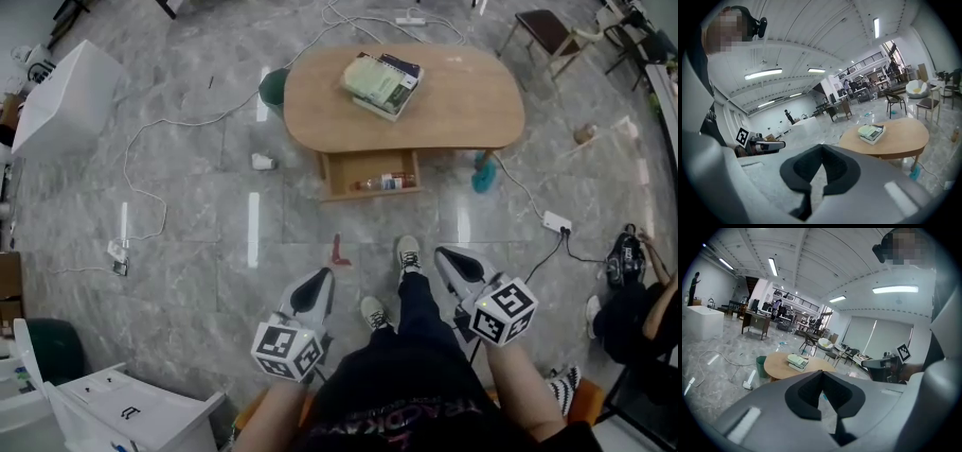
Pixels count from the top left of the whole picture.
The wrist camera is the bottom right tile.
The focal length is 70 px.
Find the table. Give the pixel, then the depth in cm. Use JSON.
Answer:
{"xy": [776, 365], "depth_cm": 62.6}

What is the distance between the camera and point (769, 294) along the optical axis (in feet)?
14.345

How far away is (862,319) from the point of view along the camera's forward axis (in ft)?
11.736

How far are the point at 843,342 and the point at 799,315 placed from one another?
431.4cm

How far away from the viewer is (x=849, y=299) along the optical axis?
3.010 m

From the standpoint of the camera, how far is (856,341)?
3.633 meters

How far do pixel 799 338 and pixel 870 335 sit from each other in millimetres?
3886

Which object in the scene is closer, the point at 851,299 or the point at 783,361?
the point at 783,361

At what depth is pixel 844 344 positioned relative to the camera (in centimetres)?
436.0

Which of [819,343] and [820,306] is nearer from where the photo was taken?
[819,343]

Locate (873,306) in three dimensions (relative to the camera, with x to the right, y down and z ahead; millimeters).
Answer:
(2471, -1568, 2485)

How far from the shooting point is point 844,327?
445.5 centimetres

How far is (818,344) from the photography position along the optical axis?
3.514 metres

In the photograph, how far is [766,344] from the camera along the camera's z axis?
1638mm

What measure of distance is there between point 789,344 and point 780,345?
385mm

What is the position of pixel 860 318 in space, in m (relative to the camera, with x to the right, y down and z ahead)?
(2.435, -1.255, 3.673)

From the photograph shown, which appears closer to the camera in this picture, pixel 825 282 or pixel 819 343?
pixel 825 282

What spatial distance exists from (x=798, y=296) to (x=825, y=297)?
3.229 meters
